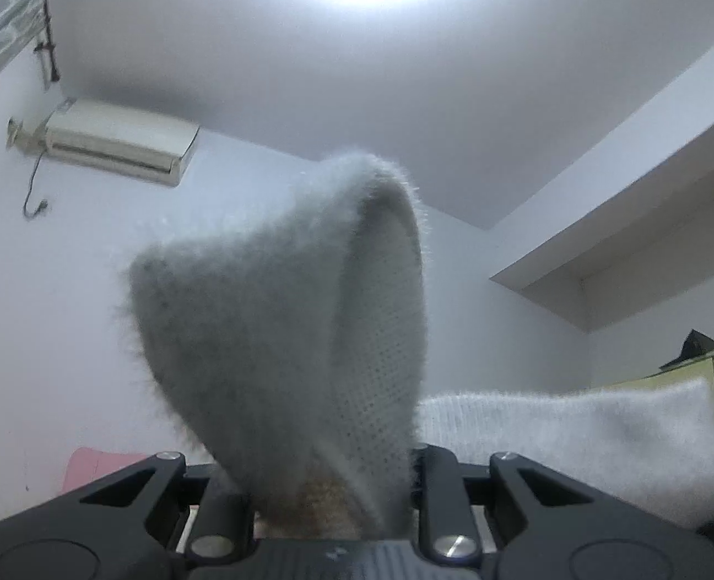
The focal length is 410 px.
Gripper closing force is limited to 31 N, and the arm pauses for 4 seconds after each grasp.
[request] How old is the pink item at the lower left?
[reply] Can't tell from the photo
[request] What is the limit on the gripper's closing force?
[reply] 31 N
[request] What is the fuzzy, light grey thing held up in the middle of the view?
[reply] A piece of soft fabric
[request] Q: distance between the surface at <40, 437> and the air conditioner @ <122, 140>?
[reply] 1.37 m.
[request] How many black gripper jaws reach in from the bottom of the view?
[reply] Two
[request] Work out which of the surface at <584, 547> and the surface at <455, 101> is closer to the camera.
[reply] The surface at <584, 547>.
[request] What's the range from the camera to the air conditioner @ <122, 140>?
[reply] 1.63 m.
